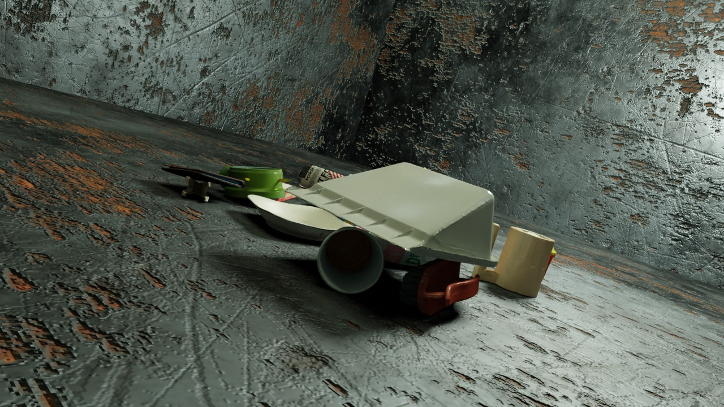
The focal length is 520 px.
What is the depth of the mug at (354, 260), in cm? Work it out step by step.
Edge pixels: (317, 261), (384, 261)
Actual size ~ 8.6 cm
Size in the image = 384 - 317 = 67 px
Distance = focal length * actual size / size in the image = 520 * 8.6 / 67 = 66.7 cm
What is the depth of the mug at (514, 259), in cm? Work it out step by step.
Edge pixels: (474, 267), (539, 291)
Actual size ~ 12.2 cm
Size in the image = sqrt((539 - 474)**2 + (291 - 267)**2) = 69 px
Distance = focal length * actual size / size in the image = 520 * 12.2 / 69 = 91.9 cm
